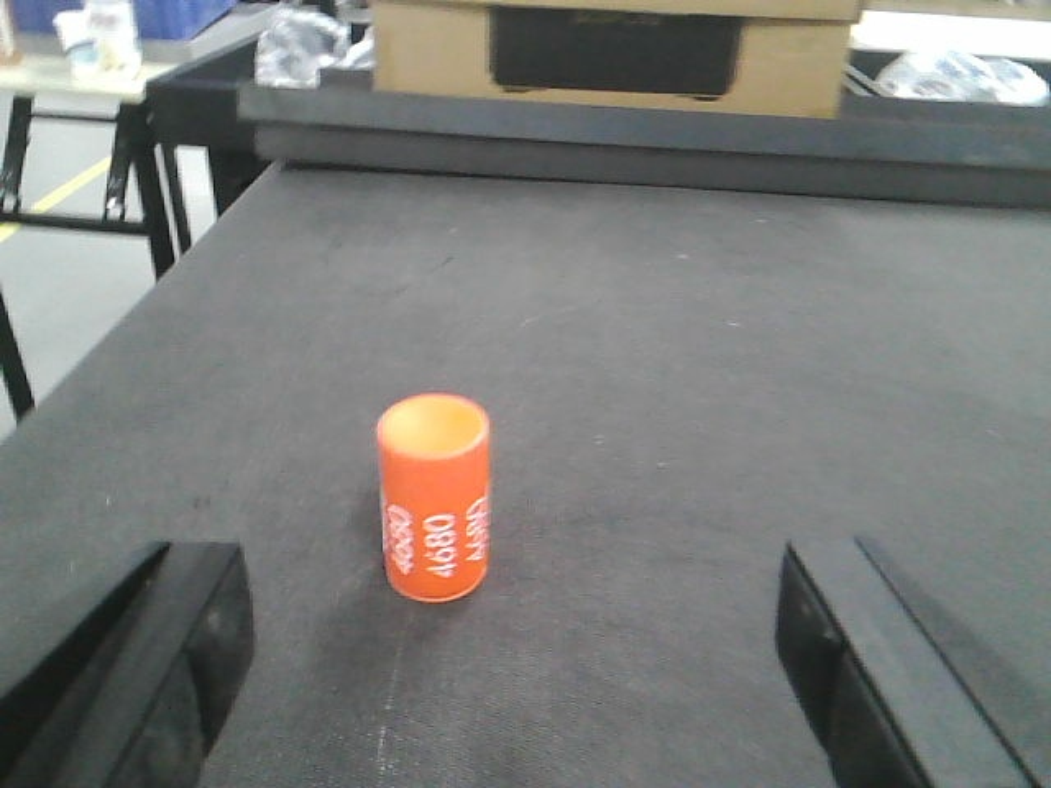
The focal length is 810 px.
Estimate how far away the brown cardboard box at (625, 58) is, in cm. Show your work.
Actual size ≈ 45.7 cm
Edge pixels: (378, 58), (844, 58)
Apparent size = 844 - 378 = 466 px
Depth = focal length * actual size / apparent size = 810 * 45.7 / 466 = 79.4 cm
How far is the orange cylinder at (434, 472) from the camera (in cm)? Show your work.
Actual size ≈ 9.0 cm
Edge pixels: (434, 394), (434, 601)
Apparent size = 601 - 394 = 207 px
Depth = focal length * actual size / apparent size = 810 * 9.0 / 207 = 35.2 cm
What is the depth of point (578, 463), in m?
0.446
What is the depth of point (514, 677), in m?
0.326
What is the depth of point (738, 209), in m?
0.787
